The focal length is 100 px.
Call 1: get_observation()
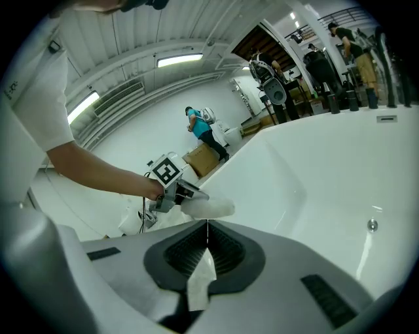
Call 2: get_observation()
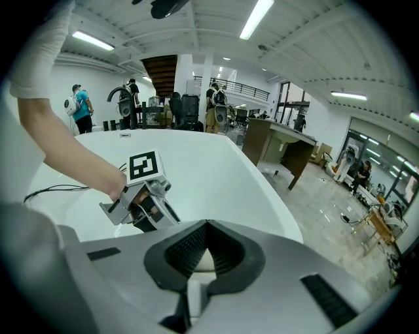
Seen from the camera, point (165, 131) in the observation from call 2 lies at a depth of 0.57 m.
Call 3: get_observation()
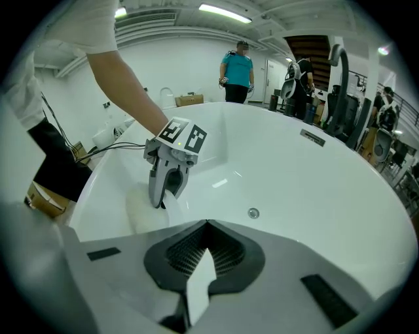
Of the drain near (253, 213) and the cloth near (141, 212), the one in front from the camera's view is the cloth.
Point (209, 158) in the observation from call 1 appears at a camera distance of 2.26 m.
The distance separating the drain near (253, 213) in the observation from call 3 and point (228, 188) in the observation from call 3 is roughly 0.22 m.
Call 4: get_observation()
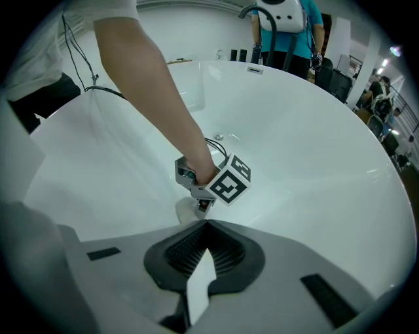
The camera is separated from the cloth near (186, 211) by 0.26 m.
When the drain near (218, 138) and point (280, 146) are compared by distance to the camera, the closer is point (280, 146).
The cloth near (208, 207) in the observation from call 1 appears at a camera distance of 0.28 m.
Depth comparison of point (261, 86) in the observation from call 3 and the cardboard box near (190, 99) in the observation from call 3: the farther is point (261, 86) in the observation from call 3.
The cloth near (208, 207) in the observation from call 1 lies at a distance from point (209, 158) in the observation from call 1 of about 2.02 m.
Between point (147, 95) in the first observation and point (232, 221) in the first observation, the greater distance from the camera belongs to point (147, 95) in the first observation.
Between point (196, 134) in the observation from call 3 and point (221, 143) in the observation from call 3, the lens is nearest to point (196, 134) in the observation from call 3.
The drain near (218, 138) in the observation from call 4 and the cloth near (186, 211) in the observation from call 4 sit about 0.56 m from each other.
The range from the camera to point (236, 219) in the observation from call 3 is 0.48 m.
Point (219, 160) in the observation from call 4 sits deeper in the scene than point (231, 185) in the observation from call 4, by 0.40 m.
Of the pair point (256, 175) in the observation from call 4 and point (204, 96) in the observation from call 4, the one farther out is point (204, 96) in the observation from call 4.
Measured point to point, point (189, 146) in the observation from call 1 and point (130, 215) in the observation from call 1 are 2.47 m apart.
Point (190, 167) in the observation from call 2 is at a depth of 0.65 m.
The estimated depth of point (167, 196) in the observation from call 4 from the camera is 0.45 m.
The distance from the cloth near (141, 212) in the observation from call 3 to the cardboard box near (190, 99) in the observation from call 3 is 2.47 m.
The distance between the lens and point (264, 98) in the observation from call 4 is 0.38 m.
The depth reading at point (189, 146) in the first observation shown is 2.76 m.
